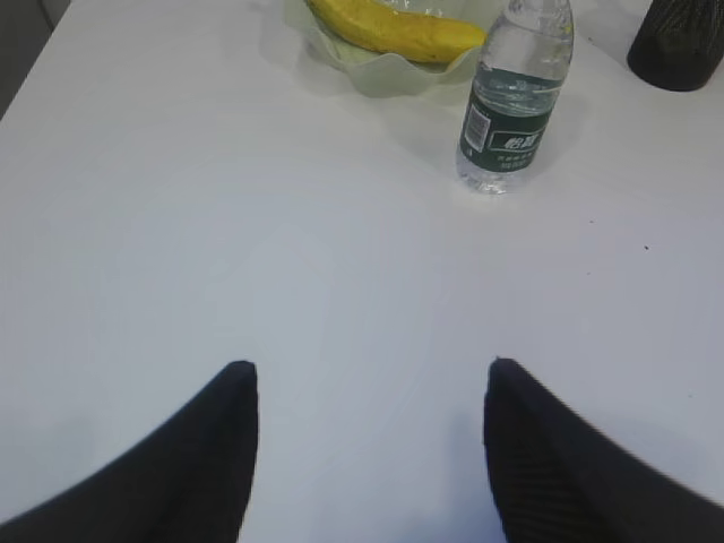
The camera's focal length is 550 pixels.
Query: How should the TCP move vertically in its camera image, up or down, to point straight at the bottle at (524, 61)? Reply in plain English.
Result: The gripper should go up.
Query: What's the along-axis gap between the gripper tips and the bottle at (524, 61)? Reply in plain English.
Result: 280 mm forward.
Query: Tell me which way, left or right, the TCP should go for the bottle at (524, 61). Reply in plain English.
Result: Right, no doubt.
